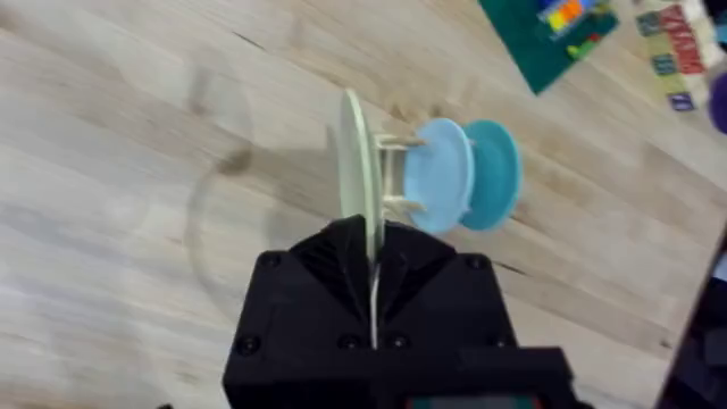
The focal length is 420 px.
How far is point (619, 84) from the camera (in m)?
0.555
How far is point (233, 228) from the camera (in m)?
0.421
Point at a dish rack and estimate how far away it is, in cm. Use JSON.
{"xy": [397, 181], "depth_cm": 46.4}
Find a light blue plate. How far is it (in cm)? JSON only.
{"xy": [441, 176], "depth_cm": 40.4}
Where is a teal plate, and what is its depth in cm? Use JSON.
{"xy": [498, 172], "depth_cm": 40.1}
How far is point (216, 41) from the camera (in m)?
0.404
